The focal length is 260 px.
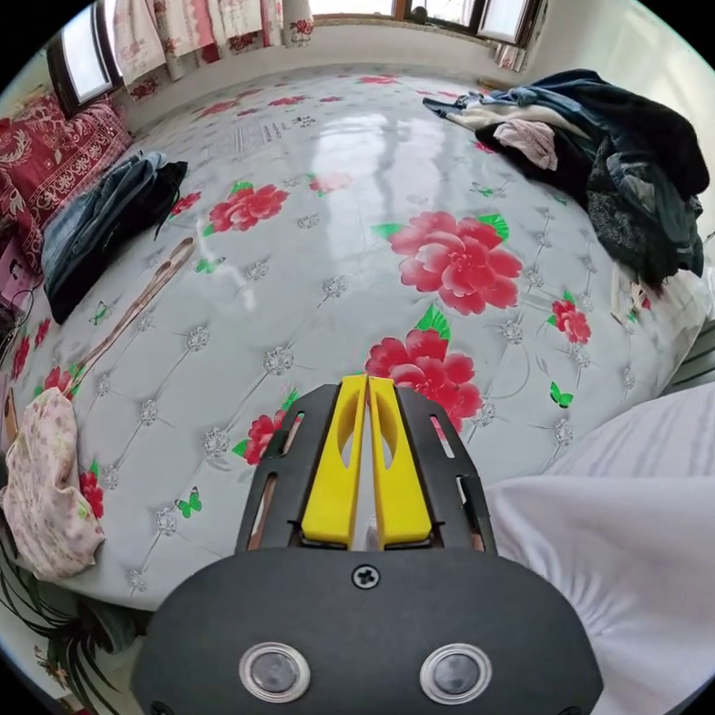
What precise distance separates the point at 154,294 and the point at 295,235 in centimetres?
34.1

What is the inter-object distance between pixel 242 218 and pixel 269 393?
0.44 metres

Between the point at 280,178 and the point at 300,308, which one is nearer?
the point at 300,308

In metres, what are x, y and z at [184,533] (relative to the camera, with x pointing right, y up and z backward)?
(-0.276, -0.264, -0.286)

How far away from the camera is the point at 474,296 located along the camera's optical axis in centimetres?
43.5

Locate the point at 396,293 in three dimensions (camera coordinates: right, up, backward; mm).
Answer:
(67, 112, -438)

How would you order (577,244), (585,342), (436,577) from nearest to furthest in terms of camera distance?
1. (436,577)
2. (585,342)
3. (577,244)

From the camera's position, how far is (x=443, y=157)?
0.65 meters

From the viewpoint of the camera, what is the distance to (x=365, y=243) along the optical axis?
0.48 m

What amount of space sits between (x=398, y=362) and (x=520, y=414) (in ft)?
0.71

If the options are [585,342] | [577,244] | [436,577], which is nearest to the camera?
[436,577]

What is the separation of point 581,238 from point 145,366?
44.98 inches

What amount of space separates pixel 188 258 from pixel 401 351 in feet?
1.69

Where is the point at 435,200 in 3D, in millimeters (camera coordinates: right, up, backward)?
(184, 386, -546)

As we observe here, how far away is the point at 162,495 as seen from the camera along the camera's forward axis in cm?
31.1

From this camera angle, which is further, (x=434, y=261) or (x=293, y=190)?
(x=293, y=190)

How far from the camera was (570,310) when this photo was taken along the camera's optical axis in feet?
1.41

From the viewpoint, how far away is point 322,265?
466 mm

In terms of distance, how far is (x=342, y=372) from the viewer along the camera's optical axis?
38.6 cm

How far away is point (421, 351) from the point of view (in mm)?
397

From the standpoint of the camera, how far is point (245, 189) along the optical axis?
1.924 feet

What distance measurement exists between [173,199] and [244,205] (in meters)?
0.32

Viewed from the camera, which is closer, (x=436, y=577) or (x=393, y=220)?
(x=436, y=577)
